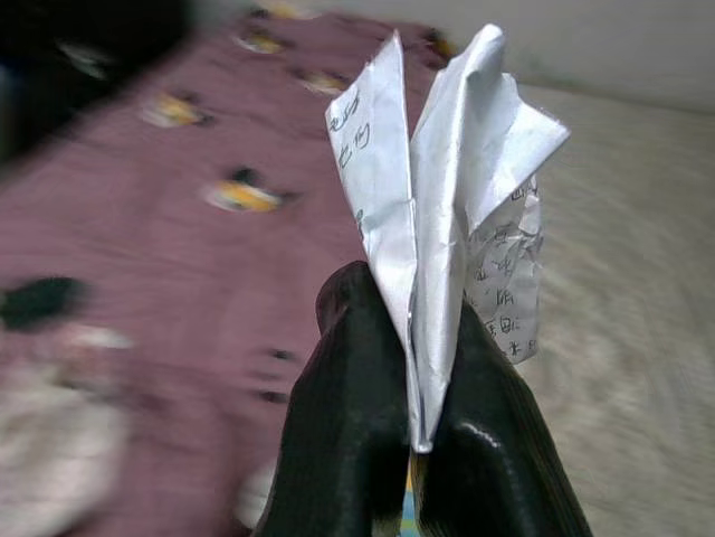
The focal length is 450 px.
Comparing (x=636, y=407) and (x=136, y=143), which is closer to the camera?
(x=636, y=407)

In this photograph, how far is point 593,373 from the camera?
0.538 meters

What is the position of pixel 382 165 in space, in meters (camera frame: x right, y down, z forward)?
(0.005, -0.018, 0.079)

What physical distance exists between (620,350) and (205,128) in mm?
770

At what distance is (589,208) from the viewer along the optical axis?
81.8 centimetres

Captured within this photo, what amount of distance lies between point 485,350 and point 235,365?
43.4 centimetres

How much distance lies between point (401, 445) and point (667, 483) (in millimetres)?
527

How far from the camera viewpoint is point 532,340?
0.139m

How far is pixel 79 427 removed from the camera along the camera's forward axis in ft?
1.222

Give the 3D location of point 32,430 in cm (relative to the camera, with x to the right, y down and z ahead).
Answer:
(-25.0, 12.5, 35.4)

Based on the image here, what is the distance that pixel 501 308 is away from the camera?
128 millimetres

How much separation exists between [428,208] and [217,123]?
883mm

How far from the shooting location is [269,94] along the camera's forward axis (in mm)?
951

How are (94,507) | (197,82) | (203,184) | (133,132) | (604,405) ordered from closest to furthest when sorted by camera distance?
(94,507) < (604,405) < (203,184) < (133,132) < (197,82)

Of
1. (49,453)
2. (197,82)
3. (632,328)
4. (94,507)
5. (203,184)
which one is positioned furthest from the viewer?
(197,82)

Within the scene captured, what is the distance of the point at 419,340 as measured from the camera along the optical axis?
62 millimetres

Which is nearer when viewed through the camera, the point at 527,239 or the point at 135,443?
the point at 527,239

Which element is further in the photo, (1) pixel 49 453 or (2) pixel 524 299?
(1) pixel 49 453

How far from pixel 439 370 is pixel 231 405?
402 mm

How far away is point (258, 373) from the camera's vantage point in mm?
462

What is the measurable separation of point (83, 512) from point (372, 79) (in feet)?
1.098

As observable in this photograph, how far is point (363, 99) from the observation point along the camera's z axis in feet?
0.293

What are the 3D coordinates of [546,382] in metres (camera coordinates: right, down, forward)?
(0.220, 0.131, 0.522)
